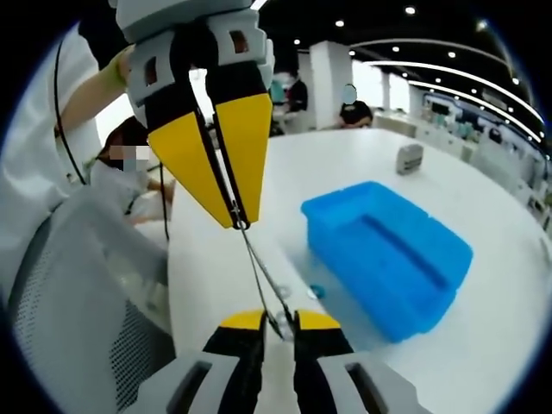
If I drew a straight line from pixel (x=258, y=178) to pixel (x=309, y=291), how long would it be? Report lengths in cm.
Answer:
13.9 cm.
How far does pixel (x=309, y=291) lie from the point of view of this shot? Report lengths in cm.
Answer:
16.6 cm.
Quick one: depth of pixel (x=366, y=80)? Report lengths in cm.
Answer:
338.0 cm.
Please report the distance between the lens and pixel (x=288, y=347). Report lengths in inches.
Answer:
4.9 in.
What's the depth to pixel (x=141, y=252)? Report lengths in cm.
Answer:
18.7 cm.
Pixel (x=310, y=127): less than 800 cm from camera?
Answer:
Yes.
